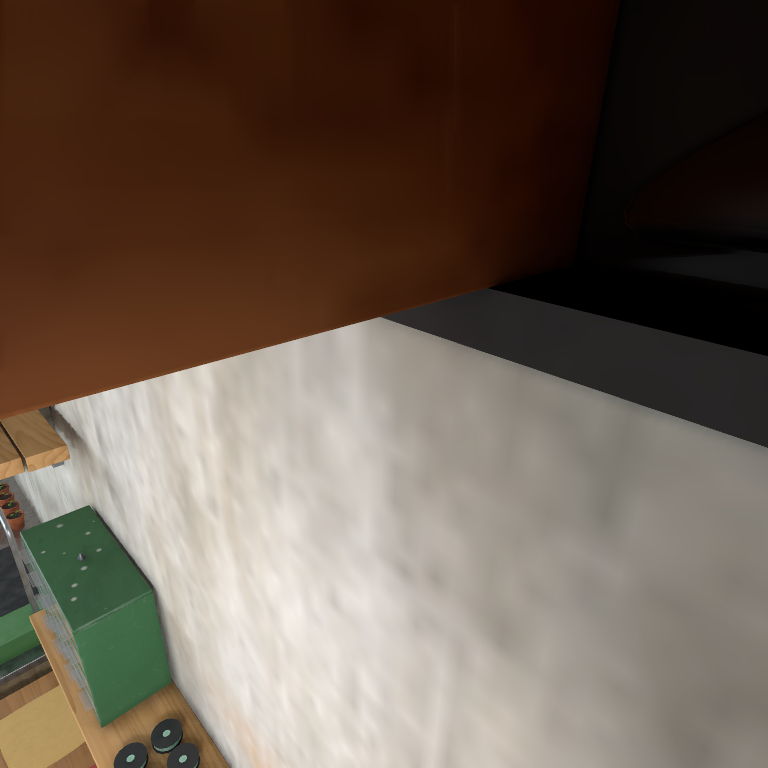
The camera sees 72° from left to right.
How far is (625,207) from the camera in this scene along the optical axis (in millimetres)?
346

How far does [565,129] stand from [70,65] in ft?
0.882

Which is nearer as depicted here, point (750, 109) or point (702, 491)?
point (702, 491)

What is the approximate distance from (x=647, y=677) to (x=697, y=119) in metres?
0.328

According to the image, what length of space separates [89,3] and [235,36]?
0.043 m

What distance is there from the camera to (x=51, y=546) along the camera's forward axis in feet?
4.128

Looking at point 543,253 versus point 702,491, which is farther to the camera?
point 543,253

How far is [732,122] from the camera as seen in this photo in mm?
294

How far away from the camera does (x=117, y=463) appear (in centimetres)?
108.9

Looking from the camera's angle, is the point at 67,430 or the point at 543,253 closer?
the point at 543,253

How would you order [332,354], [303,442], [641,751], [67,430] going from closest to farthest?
[641,751], [332,354], [303,442], [67,430]

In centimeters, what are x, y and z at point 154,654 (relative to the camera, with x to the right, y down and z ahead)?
(-52.4, 61.7, 120.9)

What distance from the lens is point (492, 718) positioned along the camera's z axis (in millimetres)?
433

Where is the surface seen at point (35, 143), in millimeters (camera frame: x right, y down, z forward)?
(-92, -64, 140)

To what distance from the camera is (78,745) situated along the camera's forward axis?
4.972 feet

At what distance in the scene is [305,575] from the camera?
60.7cm

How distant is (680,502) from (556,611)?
0.415 feet

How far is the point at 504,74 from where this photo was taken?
262 mm

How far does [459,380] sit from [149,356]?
0.220 metres

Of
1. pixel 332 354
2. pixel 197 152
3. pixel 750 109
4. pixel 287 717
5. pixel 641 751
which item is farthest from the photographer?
pixel 287 717

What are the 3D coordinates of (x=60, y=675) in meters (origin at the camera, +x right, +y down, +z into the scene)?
(-0.783, 0.706, 1.282)

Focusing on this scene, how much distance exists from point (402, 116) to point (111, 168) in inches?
4.85

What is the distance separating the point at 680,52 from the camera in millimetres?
302
